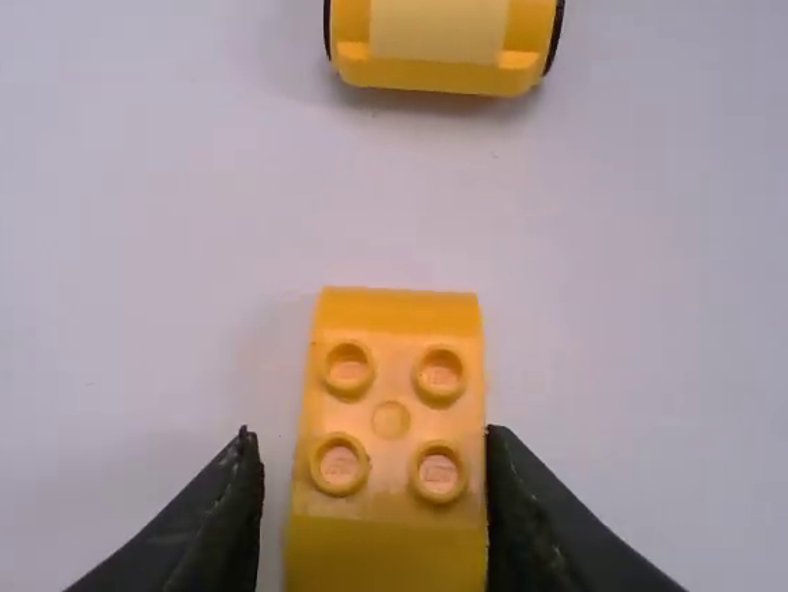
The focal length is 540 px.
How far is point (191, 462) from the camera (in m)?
0.110
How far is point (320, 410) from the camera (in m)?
0.089
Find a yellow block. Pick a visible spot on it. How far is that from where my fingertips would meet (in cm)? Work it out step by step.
Where the fingertips would meet: at (360, 461), depth: about 9.5 cm
Yellow block: at (387, 494), depth: about 8.3 cm
Ahead = object depth - fingertip depth = 8.3 - 9.5 = -1.2 cm
Right of the fingertips: about 0.4 cm
Down from the fingertips: about 0.1 cm
Total distance = sqrt(ahead^2 + right^2 + down^2) = sqrt((-1.2)^2 + 0.4^2 + 0.1^2) = 1.3 cm
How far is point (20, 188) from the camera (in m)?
0.147
